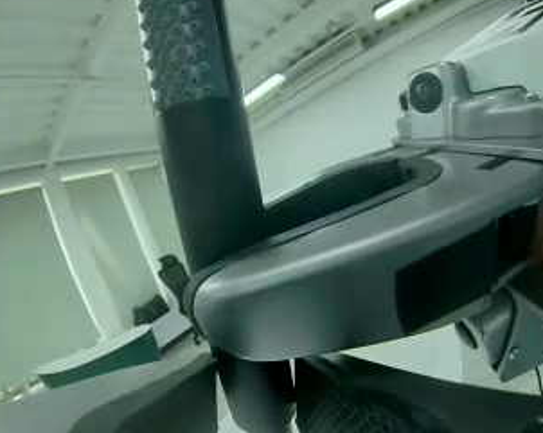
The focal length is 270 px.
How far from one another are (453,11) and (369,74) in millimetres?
1386

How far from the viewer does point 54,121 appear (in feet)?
7.444

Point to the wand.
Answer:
(196,81)

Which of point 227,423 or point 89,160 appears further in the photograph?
point 89,160

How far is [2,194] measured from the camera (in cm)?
230.3

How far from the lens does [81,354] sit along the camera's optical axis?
2.247m

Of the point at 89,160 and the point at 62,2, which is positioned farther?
the point at 89,160

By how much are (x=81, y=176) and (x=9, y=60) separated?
202.9 cm

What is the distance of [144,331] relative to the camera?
8.548ft

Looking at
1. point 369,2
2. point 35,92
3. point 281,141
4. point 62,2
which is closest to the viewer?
point 62,2

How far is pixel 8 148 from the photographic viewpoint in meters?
2.163

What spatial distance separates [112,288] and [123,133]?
2.105 m

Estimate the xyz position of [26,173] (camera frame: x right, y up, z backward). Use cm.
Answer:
(-295.2, 52.2, -253.1)

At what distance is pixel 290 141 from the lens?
4412 millimetres

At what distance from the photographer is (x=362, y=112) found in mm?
3730

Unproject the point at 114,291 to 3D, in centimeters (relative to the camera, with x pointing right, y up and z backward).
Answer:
(-198.3, -97.5, -306.2)

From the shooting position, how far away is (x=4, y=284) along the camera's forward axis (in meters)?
2.120

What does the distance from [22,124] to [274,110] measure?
3348mm
